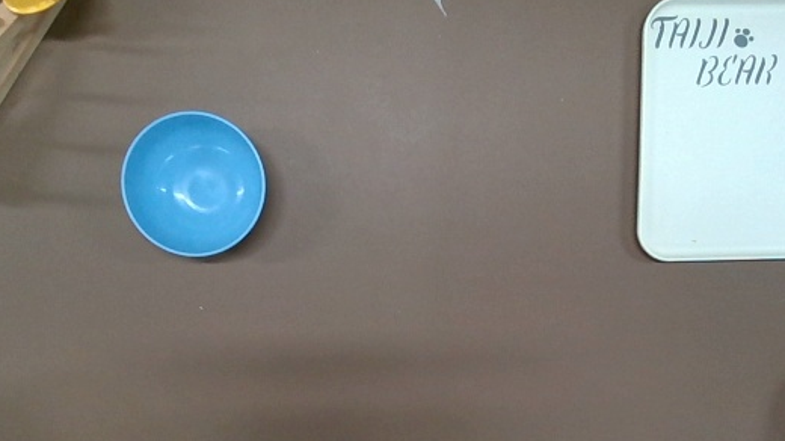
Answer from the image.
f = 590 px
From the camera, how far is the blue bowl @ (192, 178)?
Close to 22.8 inches.
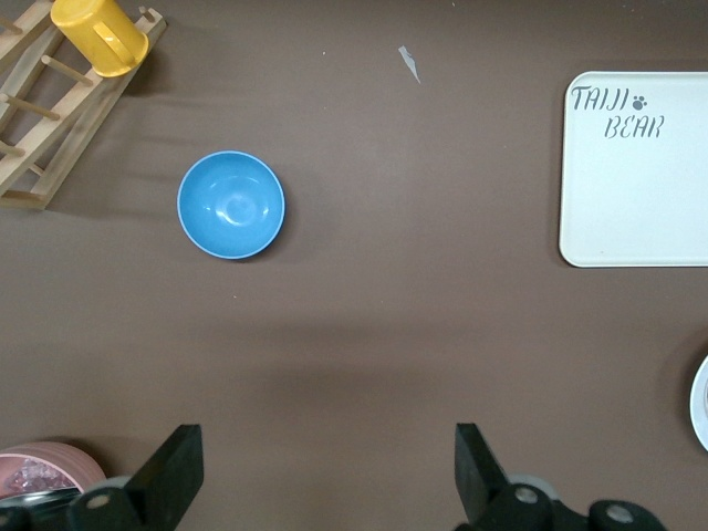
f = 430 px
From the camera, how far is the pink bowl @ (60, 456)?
Close to 21.8 inches.
